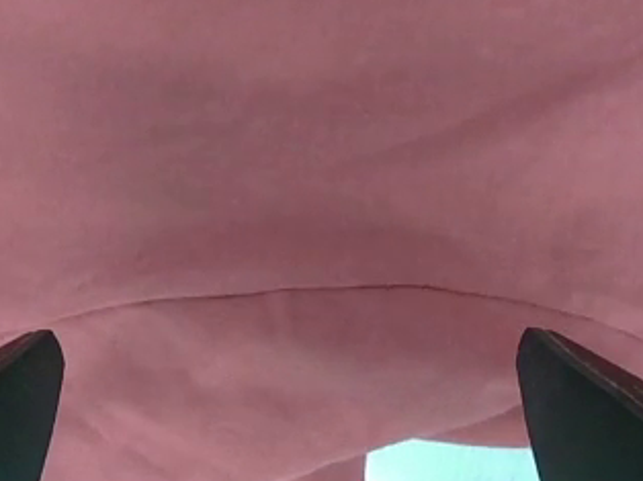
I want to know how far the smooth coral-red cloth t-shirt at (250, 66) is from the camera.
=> Around 8.3 inches
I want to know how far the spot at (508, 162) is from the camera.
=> Around 8.4 inches
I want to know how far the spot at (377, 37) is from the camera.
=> Around 8.2 inches
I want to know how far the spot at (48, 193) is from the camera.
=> Around 8.6 inches
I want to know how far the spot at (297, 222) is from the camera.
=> Around 8.6 inches
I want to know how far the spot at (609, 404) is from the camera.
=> Around 4.4 inches
